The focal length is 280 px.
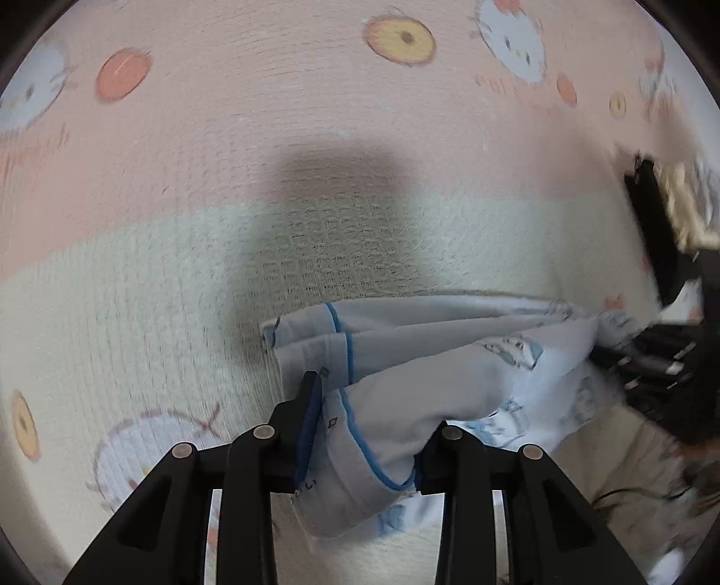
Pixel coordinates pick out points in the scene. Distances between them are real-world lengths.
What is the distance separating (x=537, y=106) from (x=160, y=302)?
17.72 inches

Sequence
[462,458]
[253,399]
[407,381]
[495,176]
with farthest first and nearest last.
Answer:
[495,176], [253,399], [407,381], [462,458]

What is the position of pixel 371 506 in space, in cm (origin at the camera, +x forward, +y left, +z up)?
(6.9, -0.4, -6.3)

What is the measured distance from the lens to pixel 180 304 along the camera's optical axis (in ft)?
0.433

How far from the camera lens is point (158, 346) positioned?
125 millimetres

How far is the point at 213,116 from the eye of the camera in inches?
6.02

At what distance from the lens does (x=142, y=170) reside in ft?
0.455

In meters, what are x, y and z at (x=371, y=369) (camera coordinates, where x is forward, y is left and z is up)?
(0.122, -0.006, -0.029)

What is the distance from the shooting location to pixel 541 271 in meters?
0.176

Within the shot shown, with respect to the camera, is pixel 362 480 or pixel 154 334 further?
pixel 154 334

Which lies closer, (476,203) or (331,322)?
(331,322)

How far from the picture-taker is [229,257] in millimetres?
141

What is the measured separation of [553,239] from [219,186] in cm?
25.6

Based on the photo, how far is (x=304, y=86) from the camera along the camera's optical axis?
0.166m

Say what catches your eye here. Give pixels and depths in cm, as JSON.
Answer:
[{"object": "pink-and-cream woven cat-print bedspread", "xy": [315, 113], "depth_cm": 16.7}]

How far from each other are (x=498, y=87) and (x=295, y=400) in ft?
1.169

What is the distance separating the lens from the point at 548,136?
0.225m
